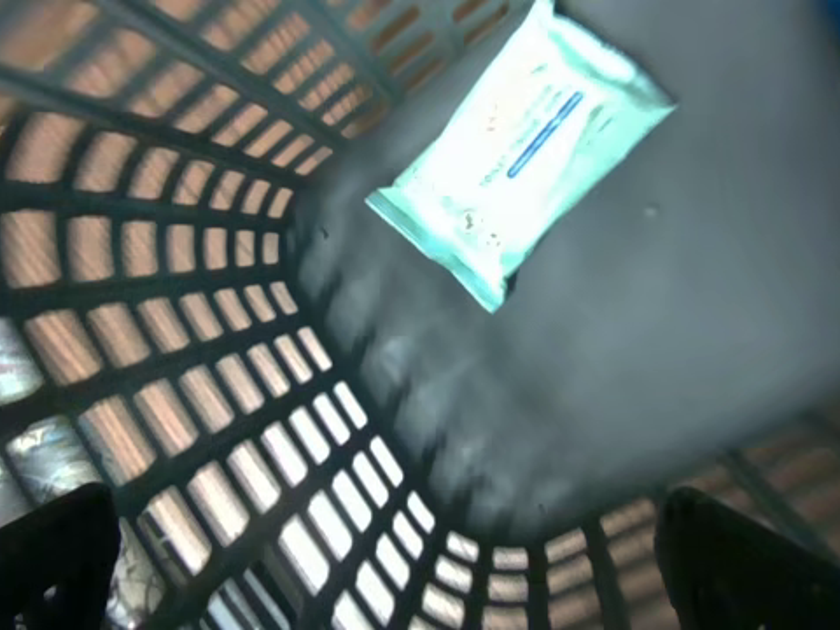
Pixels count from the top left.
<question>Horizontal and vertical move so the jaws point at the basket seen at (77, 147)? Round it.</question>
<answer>left 4 in / up 2 in</answer>
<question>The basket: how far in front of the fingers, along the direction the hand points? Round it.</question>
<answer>5 in</answer>
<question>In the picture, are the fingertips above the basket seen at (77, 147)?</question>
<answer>no</answer>
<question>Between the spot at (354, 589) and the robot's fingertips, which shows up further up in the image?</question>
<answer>the robot's fingertips</answer>
